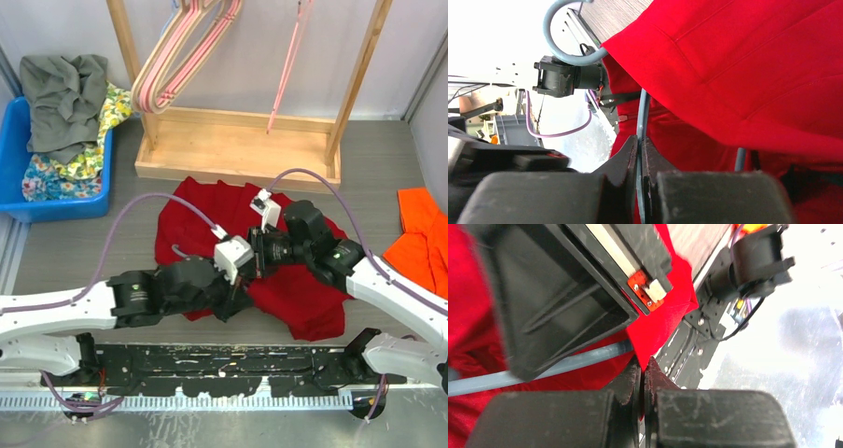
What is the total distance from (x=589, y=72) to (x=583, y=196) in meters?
0.457

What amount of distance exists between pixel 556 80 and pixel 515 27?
1.196 feet

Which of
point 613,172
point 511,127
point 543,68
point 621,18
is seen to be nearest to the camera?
point 613,172

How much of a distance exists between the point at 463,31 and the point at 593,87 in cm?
41.7

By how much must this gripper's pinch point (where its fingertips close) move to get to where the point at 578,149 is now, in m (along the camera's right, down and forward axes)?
(-0.203, 0.094, 0.489)

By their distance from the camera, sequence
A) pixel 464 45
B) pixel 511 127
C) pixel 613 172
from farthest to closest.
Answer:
1. pixel 511 127
2. pixel 464 45
3. pixel 613 172

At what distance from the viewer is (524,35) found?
63.9 cm

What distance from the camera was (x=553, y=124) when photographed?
2.687 ft

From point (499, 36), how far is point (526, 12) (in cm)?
11.2

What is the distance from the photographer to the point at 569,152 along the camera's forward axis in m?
0.697

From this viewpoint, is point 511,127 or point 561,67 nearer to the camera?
point 561,67

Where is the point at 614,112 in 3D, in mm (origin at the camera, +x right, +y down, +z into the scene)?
(-64, -4, 460)

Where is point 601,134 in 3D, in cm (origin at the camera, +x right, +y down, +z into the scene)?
(-10.6, 5.0, 51.6)

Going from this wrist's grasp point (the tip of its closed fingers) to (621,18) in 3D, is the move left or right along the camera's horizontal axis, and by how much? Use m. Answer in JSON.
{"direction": "left", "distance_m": 0.045}

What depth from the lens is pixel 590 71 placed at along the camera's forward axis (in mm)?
461

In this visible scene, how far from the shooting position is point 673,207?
3.1 cm

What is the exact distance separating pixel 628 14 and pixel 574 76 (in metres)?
0.173

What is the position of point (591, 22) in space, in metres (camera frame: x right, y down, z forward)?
(-0.138, -0.246, 0.538)

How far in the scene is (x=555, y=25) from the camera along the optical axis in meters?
0.681

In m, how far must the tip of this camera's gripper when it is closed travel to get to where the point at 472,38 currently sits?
0.688

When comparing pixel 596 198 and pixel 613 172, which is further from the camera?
pixel 613 172

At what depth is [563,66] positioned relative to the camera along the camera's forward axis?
15.61 inches

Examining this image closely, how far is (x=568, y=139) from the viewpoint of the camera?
2.283 ft

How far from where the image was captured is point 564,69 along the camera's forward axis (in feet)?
1.313

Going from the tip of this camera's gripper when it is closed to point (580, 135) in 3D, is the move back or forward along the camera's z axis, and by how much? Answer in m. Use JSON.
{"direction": "forward", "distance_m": 0.467}
